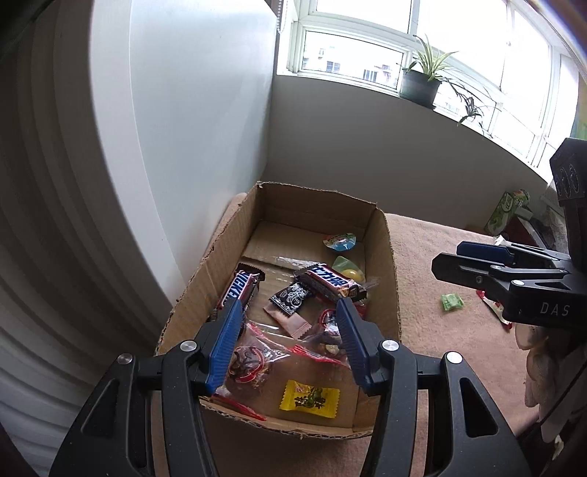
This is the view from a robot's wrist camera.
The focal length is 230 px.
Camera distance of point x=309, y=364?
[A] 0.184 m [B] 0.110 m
A
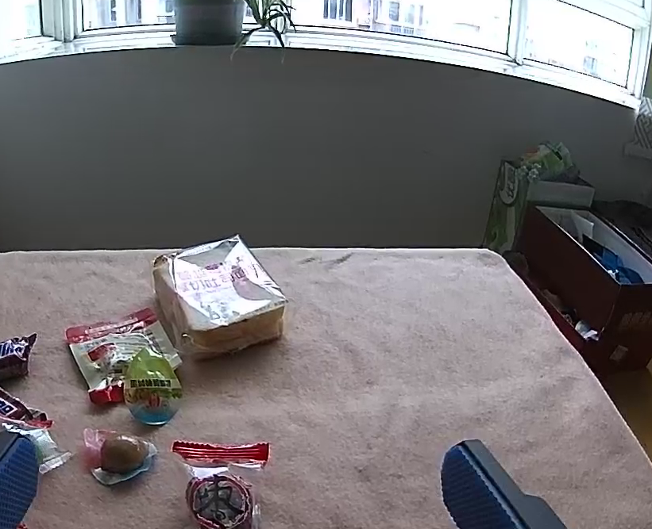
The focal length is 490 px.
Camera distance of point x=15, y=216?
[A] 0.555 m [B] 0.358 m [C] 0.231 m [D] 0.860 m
D
